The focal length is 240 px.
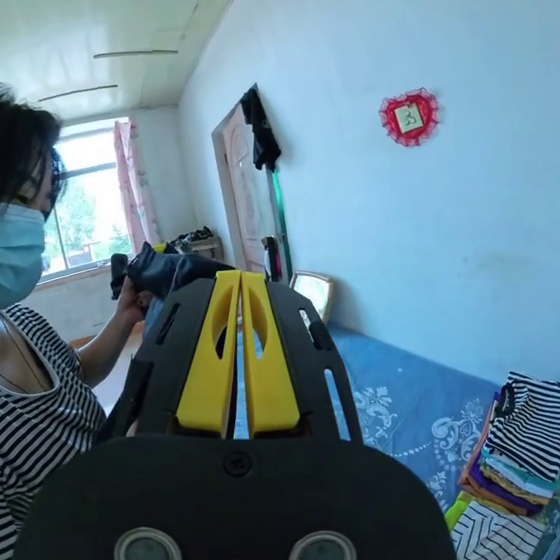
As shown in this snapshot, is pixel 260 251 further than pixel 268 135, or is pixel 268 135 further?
pixel 260 251

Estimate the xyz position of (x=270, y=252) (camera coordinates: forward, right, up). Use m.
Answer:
(2.138, -0.086, 0.241)

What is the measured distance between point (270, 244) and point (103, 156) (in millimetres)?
3511

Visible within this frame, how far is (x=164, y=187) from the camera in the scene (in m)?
3.524

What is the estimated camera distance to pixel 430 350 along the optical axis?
1204mm

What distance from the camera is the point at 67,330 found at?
3052 millimetres

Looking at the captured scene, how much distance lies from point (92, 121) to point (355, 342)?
482.6cm

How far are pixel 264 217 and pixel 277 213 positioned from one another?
0.227 m

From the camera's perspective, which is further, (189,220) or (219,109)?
(189,220)

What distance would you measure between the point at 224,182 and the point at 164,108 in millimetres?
2209

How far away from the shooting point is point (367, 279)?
1488 millimetres

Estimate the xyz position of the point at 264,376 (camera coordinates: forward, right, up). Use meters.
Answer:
(0.070, -0.004, -0.029)

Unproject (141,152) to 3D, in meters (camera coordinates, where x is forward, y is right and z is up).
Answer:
(3.212, -2.201, 2.135)

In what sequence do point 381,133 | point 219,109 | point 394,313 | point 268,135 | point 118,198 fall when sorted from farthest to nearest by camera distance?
point 118,198 > point 219,109 > point 268,135 > point 394,313 > point 381,133

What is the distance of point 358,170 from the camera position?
4.286ft

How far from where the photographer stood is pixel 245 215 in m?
2.679

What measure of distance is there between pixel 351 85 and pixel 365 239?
0.915 metres

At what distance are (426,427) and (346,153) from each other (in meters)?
1.457

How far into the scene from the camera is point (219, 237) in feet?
10.756

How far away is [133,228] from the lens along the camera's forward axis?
3.396 m

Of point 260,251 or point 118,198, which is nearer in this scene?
point 260,251

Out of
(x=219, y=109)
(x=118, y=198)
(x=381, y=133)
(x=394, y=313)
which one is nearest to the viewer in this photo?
(x=381, y=133)

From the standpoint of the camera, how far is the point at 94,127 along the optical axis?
2835 mm
